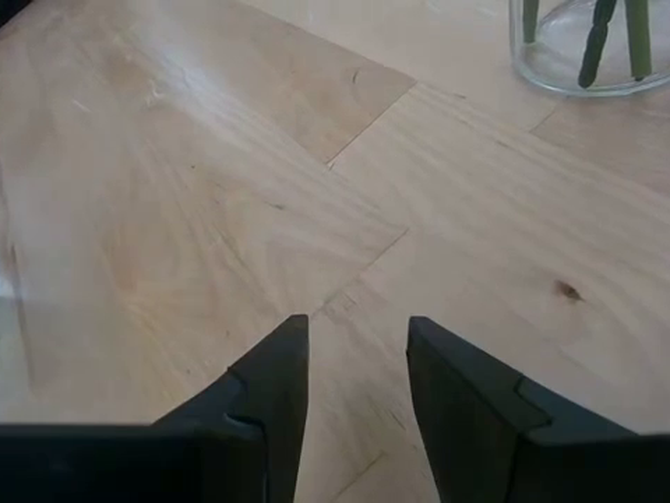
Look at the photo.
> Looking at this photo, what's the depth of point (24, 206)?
Approximately 0.251 metres.
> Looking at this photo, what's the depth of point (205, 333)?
Approximately 0.150 metres.
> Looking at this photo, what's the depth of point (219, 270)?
Approximately 0.162 metres.
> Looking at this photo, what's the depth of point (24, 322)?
Approximately 0.194 metres.
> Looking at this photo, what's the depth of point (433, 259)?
Approximately 0.131 metres.
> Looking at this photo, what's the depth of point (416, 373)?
Approximately 0.097 metres.
